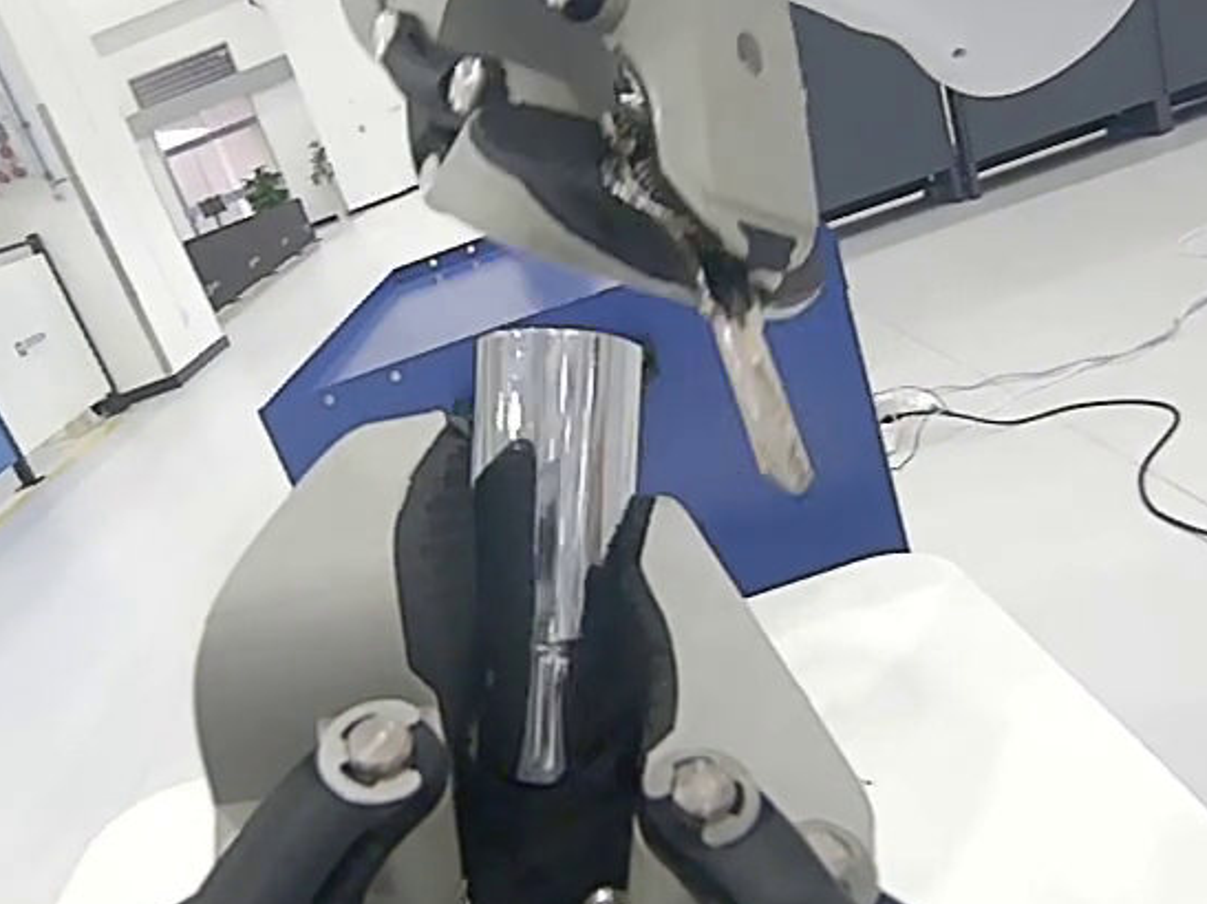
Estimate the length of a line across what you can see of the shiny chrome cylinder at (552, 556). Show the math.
Physical size ≈ 5.0 cm
Opposite edges: (545, 782), (561, 330)
Apparent size = √((561 - 545)² + (782 - 330)²) = 452 px
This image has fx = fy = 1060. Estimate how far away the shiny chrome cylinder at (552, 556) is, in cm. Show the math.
Distance = focal length × physical size / apparent size = 1060 × 5.0 / 452 = 11.7 cm
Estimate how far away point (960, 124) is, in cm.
396.4
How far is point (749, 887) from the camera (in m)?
0.08
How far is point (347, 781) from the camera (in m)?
0.09
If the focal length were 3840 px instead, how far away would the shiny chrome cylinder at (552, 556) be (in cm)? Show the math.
Distance = focal length × physical size / apparent size = 3840 × 5.0 / 452 = 42.5 cm
